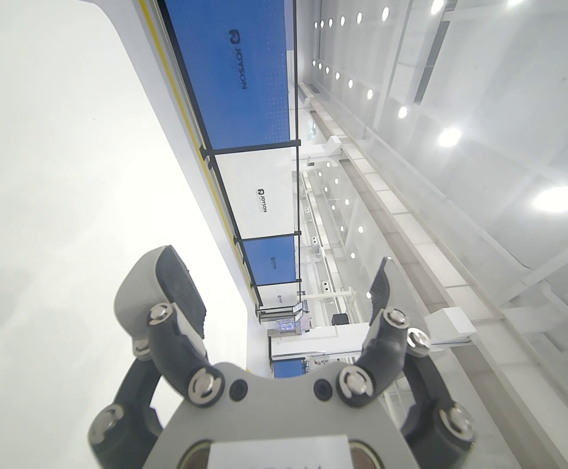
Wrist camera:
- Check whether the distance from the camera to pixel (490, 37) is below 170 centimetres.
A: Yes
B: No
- B
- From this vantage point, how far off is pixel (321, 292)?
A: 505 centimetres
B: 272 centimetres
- A
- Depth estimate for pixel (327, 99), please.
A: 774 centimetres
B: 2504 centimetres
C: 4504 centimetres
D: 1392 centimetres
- A
